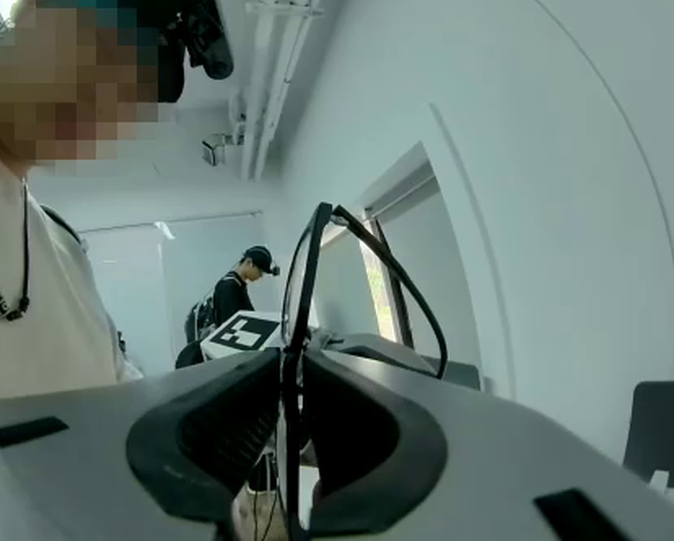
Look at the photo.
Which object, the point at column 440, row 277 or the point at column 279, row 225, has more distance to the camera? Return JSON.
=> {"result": "point at column 279, row 225"}
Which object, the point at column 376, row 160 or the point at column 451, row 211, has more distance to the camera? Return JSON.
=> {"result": "point at column 376, row 160"}
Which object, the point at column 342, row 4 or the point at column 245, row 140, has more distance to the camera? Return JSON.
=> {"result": "point at column 245, row 140"}
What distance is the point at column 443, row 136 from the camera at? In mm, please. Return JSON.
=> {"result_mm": 732}
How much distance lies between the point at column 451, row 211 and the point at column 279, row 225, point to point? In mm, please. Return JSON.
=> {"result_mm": 2126}
